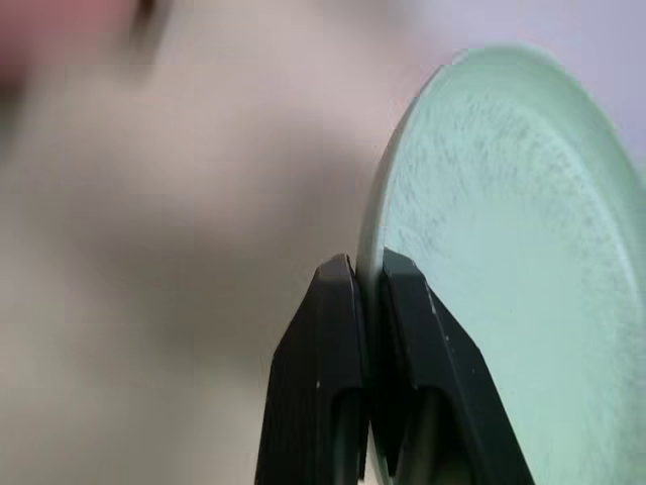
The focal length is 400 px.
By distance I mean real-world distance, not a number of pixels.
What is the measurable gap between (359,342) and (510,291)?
106 mm

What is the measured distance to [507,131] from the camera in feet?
0.525

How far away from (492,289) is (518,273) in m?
0.021

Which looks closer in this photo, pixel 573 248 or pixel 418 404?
pixel 418 404

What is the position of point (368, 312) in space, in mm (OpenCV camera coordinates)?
(10, 14, 78)

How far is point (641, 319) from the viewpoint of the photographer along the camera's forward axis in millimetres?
200

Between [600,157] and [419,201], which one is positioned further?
[600,157]

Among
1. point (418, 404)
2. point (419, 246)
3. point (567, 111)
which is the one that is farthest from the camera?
point (567, 111)

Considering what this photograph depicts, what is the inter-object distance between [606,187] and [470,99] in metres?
0.103

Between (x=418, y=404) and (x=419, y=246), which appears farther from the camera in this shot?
(x=419, y=246)

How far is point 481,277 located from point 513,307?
0.020 m

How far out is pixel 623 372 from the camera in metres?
0.184

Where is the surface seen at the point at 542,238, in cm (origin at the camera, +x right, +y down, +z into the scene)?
(9.7, -0.1, 17.0)

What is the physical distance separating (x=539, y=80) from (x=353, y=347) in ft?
0.501

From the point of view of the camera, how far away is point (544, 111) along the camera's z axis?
17.0 centimetres

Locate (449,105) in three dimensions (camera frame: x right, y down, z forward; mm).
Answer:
(46, -48, 140)

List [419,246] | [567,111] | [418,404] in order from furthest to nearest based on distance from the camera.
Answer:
[567,111]
[419,246]
[418,404]

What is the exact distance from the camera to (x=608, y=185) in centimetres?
19.5

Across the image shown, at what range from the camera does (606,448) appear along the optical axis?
0.162m

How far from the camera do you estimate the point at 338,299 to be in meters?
0.072

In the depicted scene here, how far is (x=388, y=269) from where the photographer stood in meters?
0.079

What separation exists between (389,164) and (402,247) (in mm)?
31

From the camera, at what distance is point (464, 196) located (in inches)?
5.64
